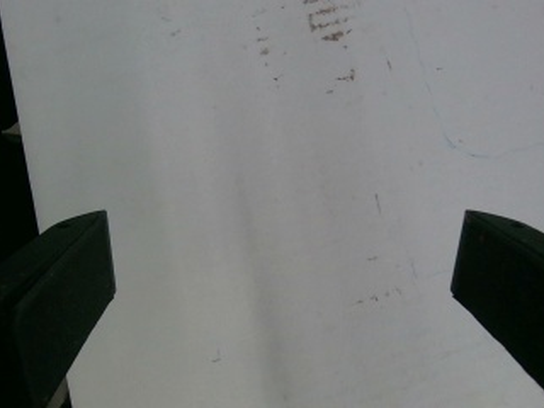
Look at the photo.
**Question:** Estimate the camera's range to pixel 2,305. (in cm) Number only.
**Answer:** 5.6

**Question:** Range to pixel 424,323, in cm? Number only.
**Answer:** 26.4

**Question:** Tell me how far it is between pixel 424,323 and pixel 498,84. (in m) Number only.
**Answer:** 0.190

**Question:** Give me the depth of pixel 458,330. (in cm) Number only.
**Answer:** 26.6

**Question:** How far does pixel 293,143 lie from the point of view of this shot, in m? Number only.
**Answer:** 0.269

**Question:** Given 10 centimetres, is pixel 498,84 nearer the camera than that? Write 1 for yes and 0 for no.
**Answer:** 0

